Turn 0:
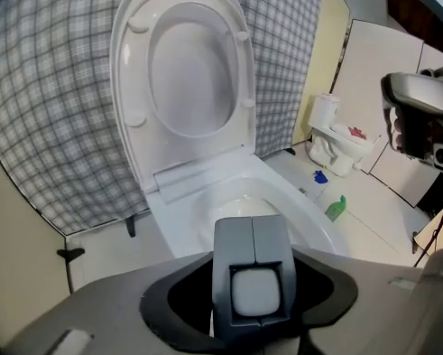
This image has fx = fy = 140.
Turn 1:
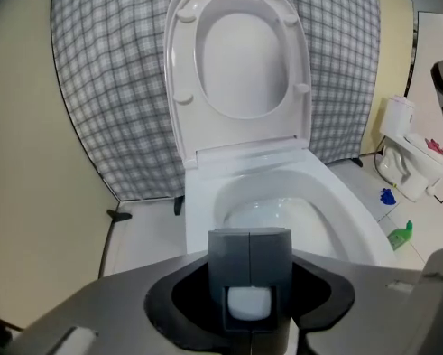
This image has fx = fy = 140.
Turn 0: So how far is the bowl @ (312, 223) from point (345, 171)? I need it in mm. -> 1220 mm
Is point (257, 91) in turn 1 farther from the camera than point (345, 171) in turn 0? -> no
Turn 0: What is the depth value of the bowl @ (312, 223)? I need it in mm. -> 271 mm
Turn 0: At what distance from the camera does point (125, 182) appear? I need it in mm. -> 590 mm
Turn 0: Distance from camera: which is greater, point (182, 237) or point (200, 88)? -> point (200, 88)
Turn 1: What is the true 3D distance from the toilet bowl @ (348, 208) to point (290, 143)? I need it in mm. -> 232 mm
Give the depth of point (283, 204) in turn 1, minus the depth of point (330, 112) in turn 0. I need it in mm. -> -523 mm
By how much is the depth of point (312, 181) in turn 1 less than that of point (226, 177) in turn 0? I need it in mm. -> 105 mm
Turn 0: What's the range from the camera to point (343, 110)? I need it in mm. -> 1155 mm
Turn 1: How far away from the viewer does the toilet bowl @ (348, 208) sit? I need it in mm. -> 192 mm
